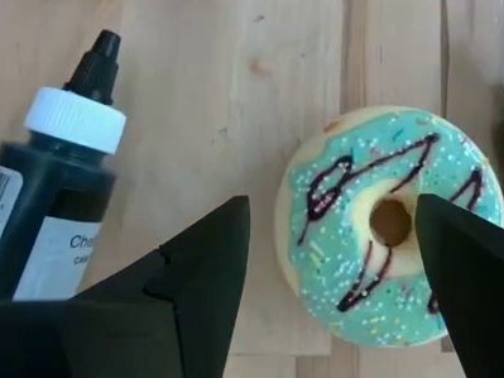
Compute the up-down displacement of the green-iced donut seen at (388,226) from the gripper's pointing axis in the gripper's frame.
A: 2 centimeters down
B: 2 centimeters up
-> A
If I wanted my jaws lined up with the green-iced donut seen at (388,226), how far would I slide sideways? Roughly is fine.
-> 2 centimeters to the right
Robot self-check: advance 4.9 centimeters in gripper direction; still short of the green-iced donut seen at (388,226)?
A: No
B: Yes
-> A
